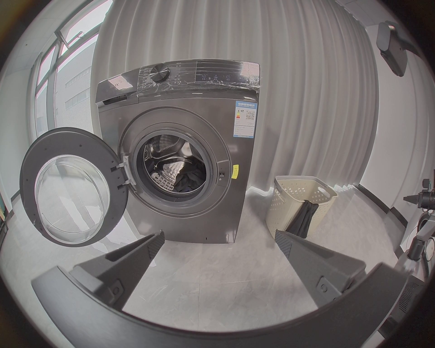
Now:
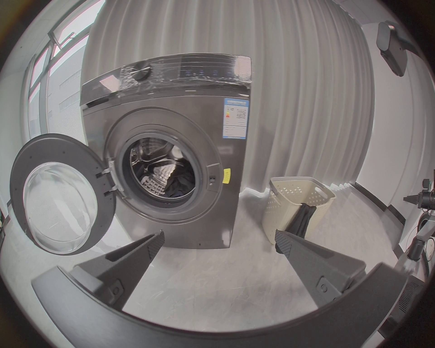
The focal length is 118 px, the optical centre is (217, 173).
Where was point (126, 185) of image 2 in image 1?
[139, 179]
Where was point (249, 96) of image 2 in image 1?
[257, 99]
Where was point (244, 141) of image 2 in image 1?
[252, 140]
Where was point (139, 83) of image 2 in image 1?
[158, 85]
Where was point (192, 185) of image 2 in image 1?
[201, 180]
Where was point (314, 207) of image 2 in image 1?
[316, 205]
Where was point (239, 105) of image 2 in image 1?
[249, 107]
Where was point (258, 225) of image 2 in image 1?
[262, 222]
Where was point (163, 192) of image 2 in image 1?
[172, 187]
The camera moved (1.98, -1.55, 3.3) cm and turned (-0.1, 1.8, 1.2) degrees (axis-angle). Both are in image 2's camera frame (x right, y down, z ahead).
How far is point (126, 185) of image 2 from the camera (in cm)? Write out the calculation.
Same point in image 1: (139, 179)
Lens distortion: too large to triangulate
Depth by eye ≈ 38.8 cm
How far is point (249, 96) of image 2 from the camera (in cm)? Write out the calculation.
Same point in image 1: (257, 99)
Lens distortion: too large to triangulate
Depth by eye ≈ 27.5 cm
